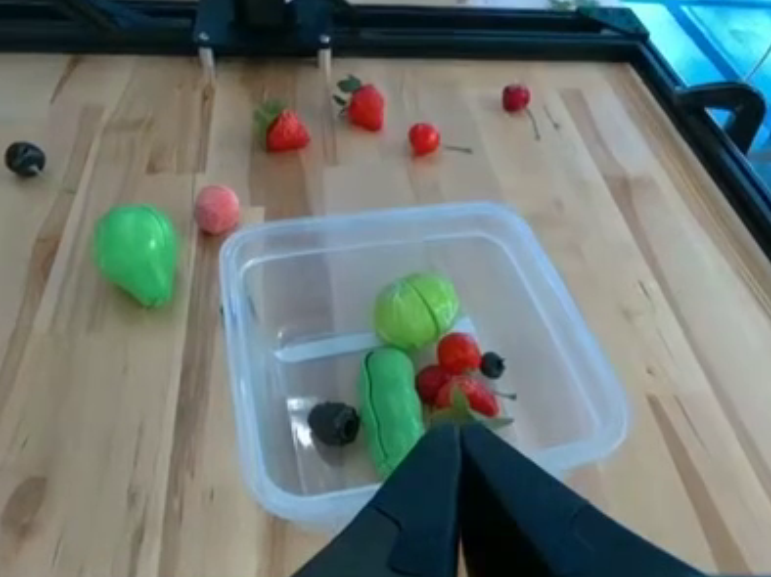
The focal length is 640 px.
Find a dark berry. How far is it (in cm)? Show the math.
Pixel: (333, 417)
Opposite edges: (308, 423), (359, 423)
Span in the image = 359 - 308 = 51 px
Physical span ≈ 2.7 cm
Depth = focal length * physical span / span in the image = 640 * 2.7 / 51 = 33.9 cm
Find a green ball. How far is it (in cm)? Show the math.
Pixel: (415, 308)
Opposite edges: (376, 330), (455, 291)
Span in the image = sqrt((455 - 376)^2 + (330 - 291)^2) = 88 px
Physical span ≈ 5.1 cm
Depth = focal length * physical span / span in the image = 640 * 5.1 / 88 = 37.1 cm
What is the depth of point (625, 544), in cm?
6.6
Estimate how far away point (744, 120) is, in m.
0.576
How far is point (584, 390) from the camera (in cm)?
31.5
